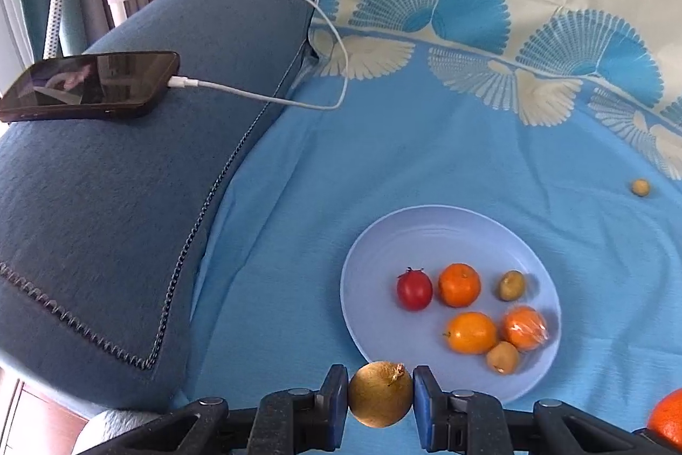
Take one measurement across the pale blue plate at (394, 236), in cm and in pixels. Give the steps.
Real size ≈ 19.8 cm
Edge pixels: (345, 259), (561, 337)
Apparent size = √((561 - 345)² + (337 - 259)²) = 230 px
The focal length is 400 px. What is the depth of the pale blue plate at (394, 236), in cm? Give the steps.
Depth = focal length × real size / apparent size = 400 × 19.8 / 230 = 34.4 cm
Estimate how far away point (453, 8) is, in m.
0.53
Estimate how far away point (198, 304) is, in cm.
31.9
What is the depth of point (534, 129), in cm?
51.2
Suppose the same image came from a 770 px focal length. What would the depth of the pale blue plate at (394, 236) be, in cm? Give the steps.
Depth = focal length × real size / apparent size = 770 × 19.8 / 230 = 66.3 cm
